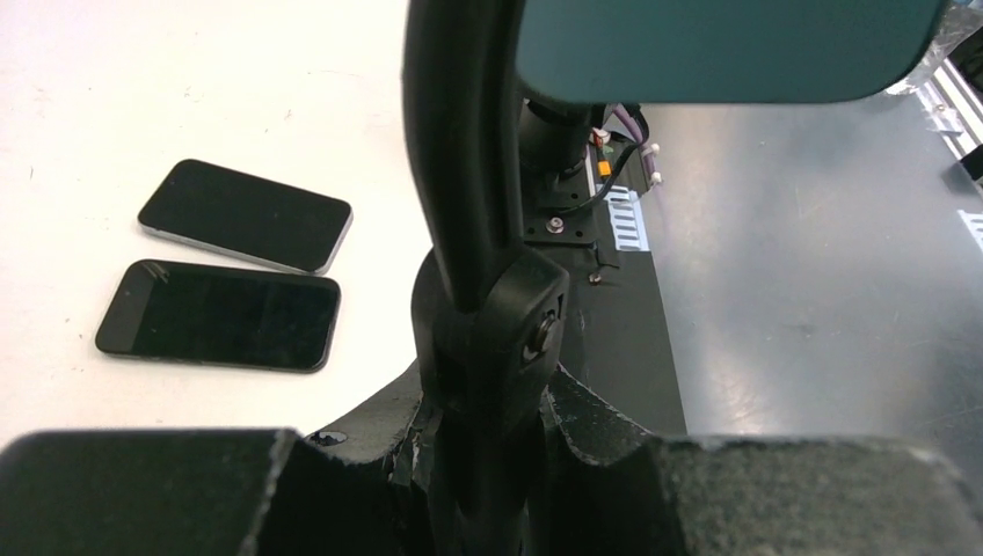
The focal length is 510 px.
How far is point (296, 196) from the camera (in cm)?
40.1
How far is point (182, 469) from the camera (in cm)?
3.2
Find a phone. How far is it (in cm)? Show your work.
Position in the image: (230, 213)
Opposite edges: (156, 192), (339, 243)
Size in pixels = √((339 - 156)² + (243 - 192)²) = 190 px
Physical size ≈ 14.8 cm
Depth = focal length · physical size / size in pixels = 510 · 14.8 / 190 = 39.7 cm
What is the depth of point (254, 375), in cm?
33.2
